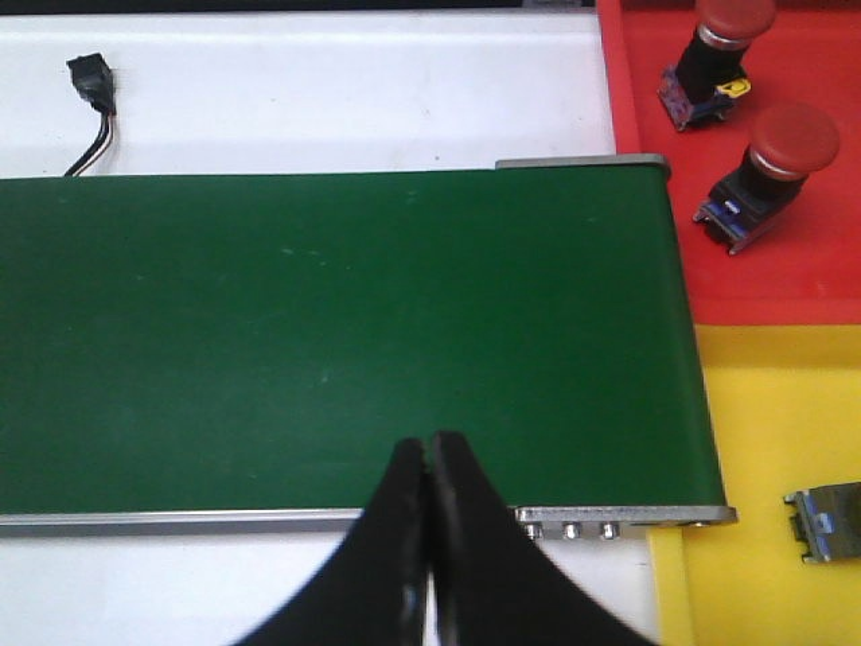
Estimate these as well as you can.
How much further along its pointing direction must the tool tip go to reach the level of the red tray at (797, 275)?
about 241 mm
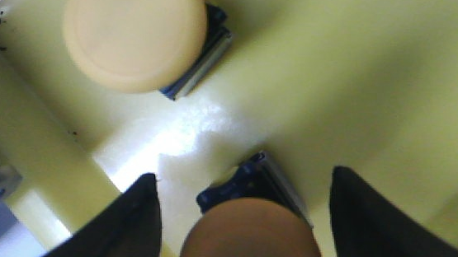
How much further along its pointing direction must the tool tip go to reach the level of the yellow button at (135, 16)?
about 9 mm
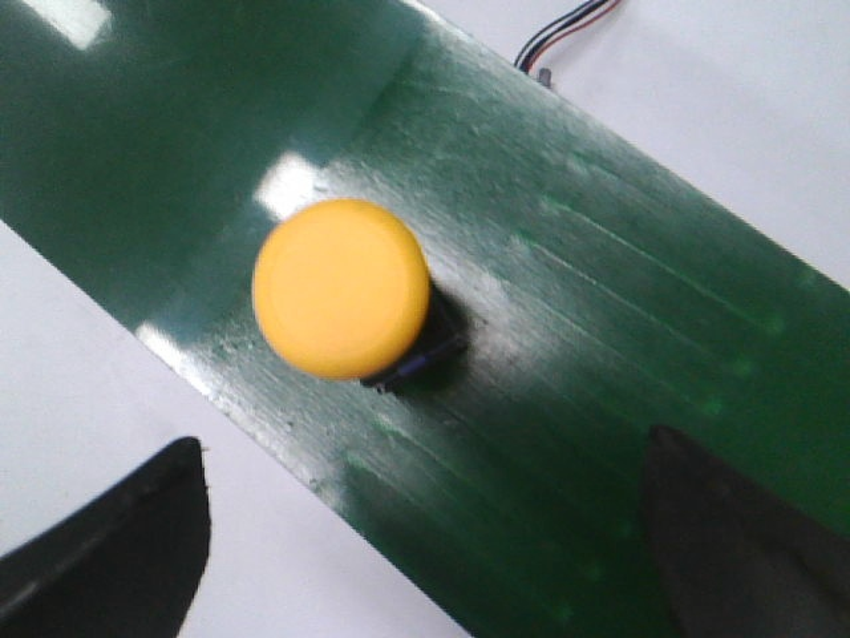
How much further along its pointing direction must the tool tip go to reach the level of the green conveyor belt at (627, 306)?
about 93 mm
